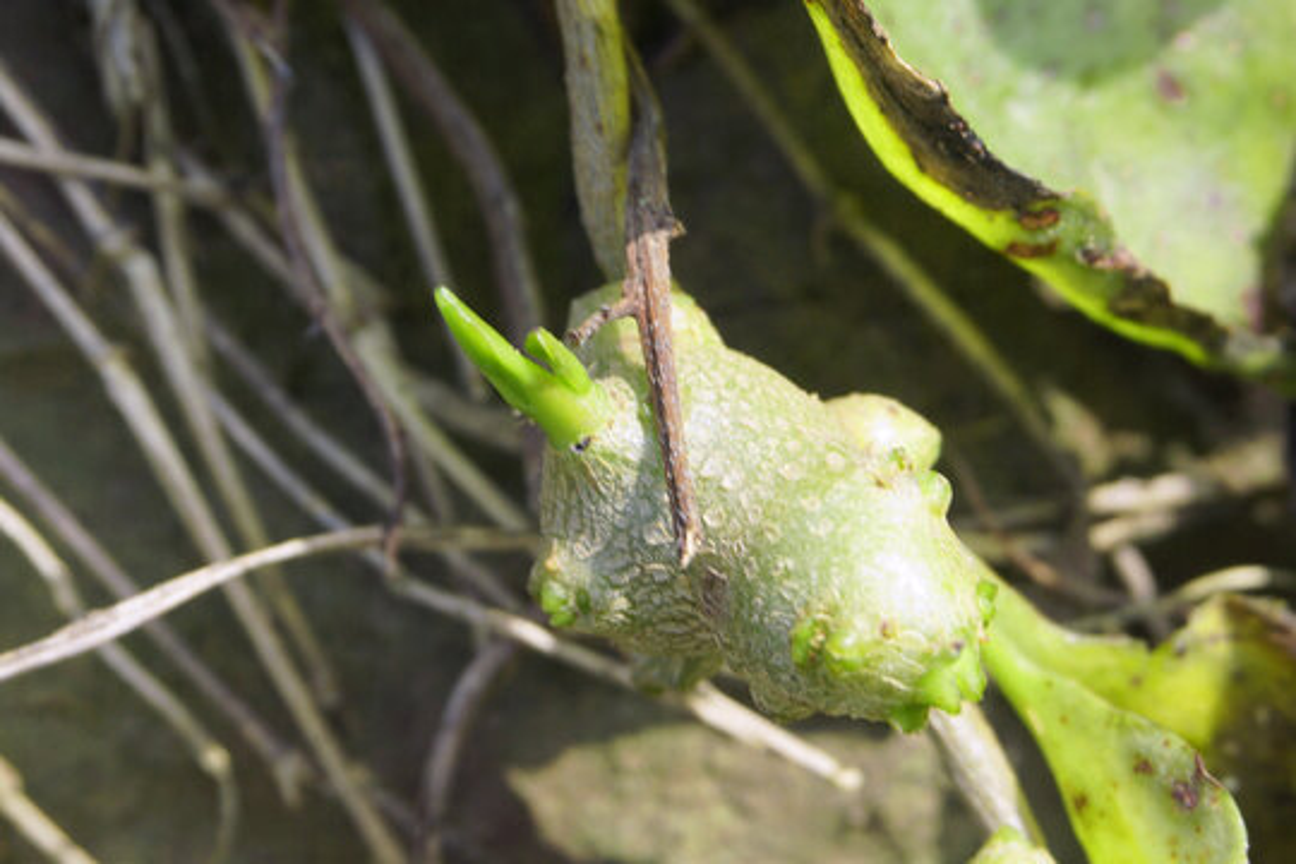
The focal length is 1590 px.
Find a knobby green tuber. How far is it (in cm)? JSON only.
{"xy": [769, 524], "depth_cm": 14.6}
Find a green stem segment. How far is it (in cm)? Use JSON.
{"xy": [529, 378], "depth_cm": 14.5}
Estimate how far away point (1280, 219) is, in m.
0.218
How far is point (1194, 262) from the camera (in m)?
0.212
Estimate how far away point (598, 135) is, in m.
0.174
